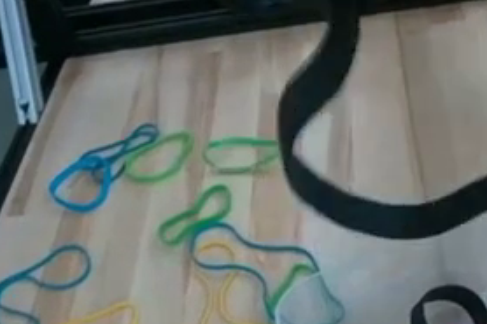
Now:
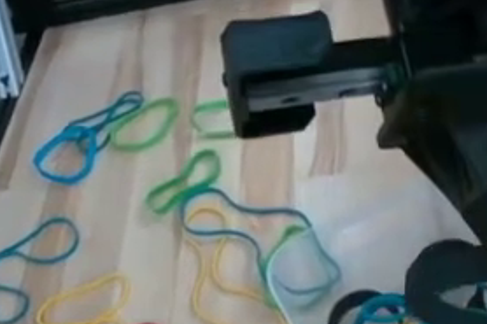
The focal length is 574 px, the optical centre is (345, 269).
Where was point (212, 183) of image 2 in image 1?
[223, 217]
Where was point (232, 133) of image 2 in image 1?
[243, 170]
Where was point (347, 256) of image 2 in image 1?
[352, 298]
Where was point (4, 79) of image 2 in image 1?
[24, 106]
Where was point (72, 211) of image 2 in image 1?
[85, 239]
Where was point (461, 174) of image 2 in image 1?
moved
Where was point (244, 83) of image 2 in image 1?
moved
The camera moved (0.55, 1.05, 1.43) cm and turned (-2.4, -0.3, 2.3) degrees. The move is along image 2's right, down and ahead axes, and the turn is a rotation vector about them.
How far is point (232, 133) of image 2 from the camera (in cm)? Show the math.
In image 1: (243, 170)
Lens distortion: small
Without the rotation = (243, 170) rotated by (2.4, 0.3, -2.3) degrees = (241, 149)
Shift in y = 149 - 133 = 16 px
Pixels from centre = 149 - 269 = -120 px
Depth = (focal length × move down - pixels from centre × move ahead) / shift = (574 × 1.05 - (-120) × 1.43) / 16 = (602.7 - (-171.6)) / 16 = 774.3 / 16 = 48.4 cm
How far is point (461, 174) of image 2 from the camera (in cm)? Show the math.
In image 1: it moved, so can't triangulate
Depth ≈ 19.8 cm
